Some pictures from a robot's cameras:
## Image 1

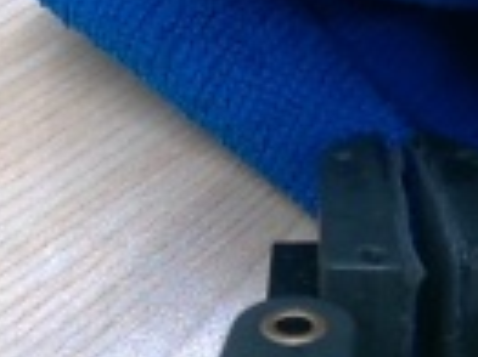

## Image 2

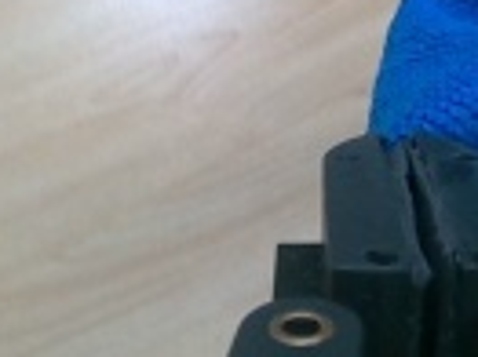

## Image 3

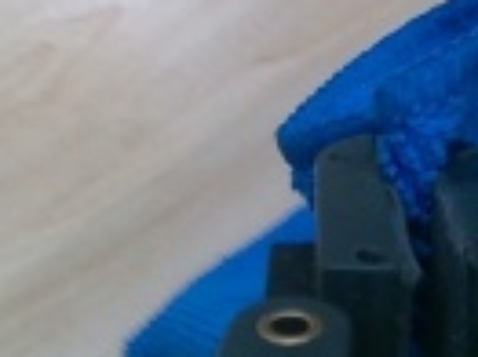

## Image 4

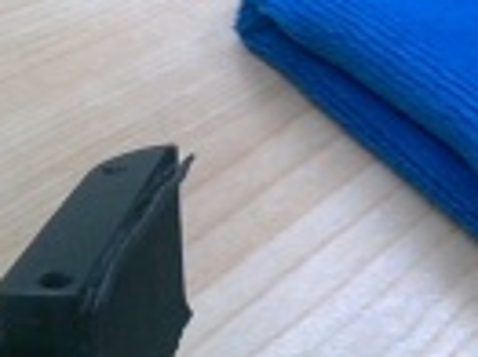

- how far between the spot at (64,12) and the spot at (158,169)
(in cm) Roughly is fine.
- Approx. 13 centimeters
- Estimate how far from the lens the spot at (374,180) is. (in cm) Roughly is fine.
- Approx. 18 centimeters
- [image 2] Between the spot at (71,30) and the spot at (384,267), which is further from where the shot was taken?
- The spot at (71,30)
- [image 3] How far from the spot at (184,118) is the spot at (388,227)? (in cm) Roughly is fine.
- Approx. 16 centimeters
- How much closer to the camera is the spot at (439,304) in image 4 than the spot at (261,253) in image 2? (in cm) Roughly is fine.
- 7 centimeters
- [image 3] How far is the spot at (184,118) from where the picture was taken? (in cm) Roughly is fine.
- Approx. 24 centimeters
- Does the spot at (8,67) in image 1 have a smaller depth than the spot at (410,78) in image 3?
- No
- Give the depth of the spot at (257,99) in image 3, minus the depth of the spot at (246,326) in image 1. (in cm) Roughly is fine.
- 17 centimeters
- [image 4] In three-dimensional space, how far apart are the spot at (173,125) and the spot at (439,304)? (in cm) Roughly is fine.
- Approx. 8 centimeters
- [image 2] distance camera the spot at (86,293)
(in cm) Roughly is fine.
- Approx. 23 centimeters
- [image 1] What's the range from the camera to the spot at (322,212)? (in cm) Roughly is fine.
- Approx. 8 centimeters
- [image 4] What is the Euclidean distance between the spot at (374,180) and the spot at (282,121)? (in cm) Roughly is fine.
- Approx. 3 centimeters
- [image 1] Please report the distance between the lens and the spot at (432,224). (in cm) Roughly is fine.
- Approx. 8 centimeters
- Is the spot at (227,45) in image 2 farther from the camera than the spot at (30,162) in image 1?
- Yes
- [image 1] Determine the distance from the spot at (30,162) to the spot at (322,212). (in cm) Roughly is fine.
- Approx. 6 centimeters
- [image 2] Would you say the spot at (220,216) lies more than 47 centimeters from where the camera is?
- No
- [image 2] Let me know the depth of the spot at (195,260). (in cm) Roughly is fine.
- Approx. 23 centimeters
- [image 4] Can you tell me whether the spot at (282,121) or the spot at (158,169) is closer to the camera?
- The spot at (158,169)
